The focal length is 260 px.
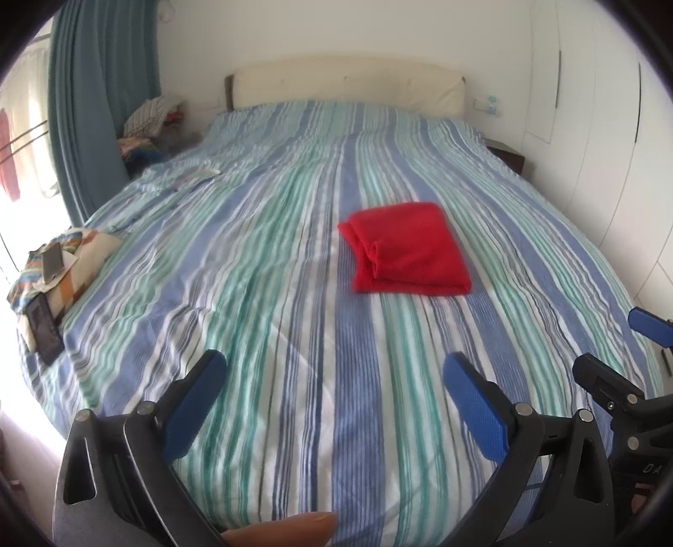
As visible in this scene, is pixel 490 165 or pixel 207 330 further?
pixel 490 165

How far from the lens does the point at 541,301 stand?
34.3 cm

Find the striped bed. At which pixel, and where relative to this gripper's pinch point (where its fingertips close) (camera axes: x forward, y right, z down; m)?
(269, 295), offset (0.236, -0.093, -0.009)

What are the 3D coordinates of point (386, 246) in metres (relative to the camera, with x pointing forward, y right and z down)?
(0.437, 0.091, -0.052)

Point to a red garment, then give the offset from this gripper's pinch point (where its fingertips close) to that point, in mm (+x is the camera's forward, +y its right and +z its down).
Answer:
(410, 248), offset (297, 133, -83)

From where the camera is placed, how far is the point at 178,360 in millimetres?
277

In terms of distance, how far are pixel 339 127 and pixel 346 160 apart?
1.743ft

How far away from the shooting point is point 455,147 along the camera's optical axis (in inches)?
41.21

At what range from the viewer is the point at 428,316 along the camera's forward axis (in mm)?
340

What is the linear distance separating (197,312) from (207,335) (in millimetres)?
50

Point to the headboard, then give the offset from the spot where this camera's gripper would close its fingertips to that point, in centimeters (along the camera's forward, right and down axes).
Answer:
(349, 86), offset (115.4, 10.1, -122.0)

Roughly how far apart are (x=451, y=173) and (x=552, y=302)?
0.591 metres

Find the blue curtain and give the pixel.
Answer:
(93,105)

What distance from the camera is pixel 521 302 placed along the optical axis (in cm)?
34.5

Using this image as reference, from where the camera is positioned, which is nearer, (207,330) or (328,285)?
(207,330)

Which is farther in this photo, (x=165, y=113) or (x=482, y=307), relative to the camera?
(x=165, y=113)

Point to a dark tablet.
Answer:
(51, 274)

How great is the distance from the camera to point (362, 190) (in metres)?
0.632

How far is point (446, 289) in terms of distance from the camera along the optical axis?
1.198 ft

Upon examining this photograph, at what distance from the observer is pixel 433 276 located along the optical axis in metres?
0.381

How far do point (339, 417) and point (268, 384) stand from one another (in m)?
0.086

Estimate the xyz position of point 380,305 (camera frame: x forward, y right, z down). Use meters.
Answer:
(0.357, 0.065, 0.040)
